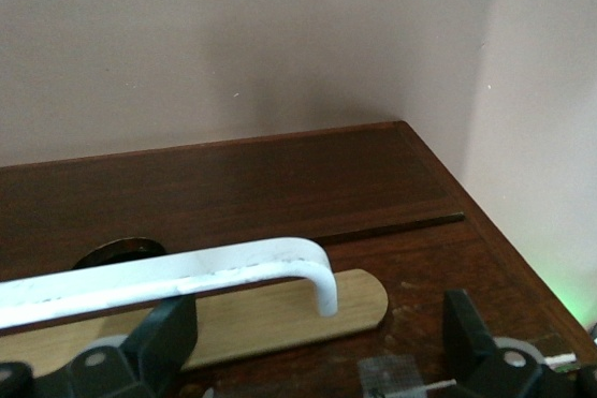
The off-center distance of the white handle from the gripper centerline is 2.9 in to the left.
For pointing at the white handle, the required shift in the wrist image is up.
